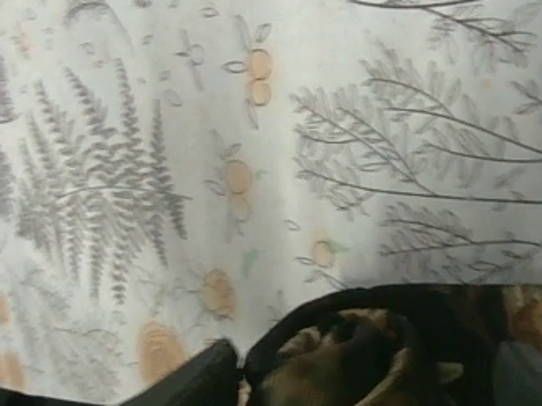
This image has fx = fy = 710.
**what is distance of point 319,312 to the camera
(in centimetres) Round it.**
17 cm

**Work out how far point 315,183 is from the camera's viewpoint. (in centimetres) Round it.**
20 cm

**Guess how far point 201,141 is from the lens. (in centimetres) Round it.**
24 cm

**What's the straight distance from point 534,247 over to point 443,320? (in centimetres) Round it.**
3 cm

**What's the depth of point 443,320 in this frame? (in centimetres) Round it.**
17 cm

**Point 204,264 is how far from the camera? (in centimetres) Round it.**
25 cm

